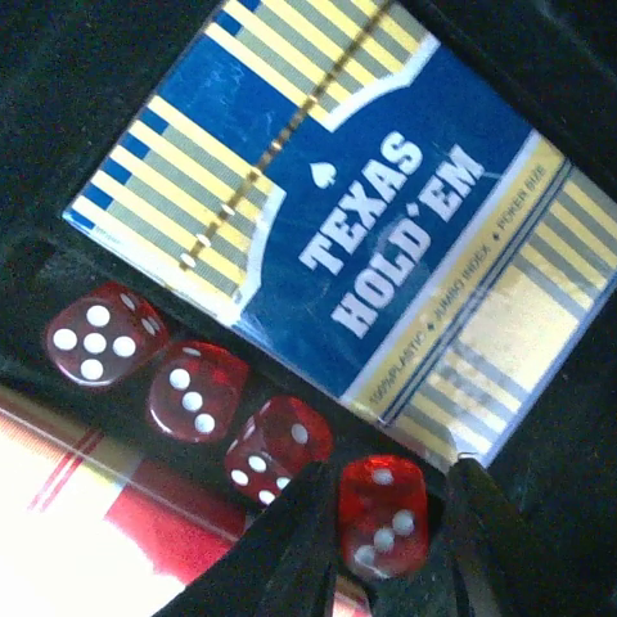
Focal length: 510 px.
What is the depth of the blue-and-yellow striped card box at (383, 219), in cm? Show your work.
Physical size ≈ 9.0 cm
Edges: (171, 69), (568, 351)
Apparent size = √((568 − 171)² + (351 − 69)²) = 487 px
Distance = focal length × physical size / apparent size = 510 × 9.0 / 487 = 9.4 cm
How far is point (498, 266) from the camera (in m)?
0.097
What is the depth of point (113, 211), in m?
0.083
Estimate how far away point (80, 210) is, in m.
0.082
